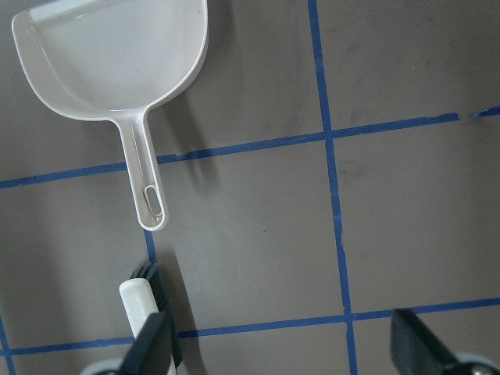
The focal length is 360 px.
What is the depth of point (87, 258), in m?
0.48
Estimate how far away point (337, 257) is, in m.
0.46
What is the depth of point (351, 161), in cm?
44.1
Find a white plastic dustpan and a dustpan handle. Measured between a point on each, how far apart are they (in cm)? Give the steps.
White plastic dustpan: at (99, 58), depth: about 44.0 cm
Dustpan handle: at (151, 208), depth: about 37.8 cm
Gap across the image: about 19.7 cm
Depth gap = 44.0 - 37.8 = 6.2 cm
Total distance = sqrt(gap across the image^2 + depth gap^2) = sqrt(19.7^2 + 6.2^2) = 20.7 cm
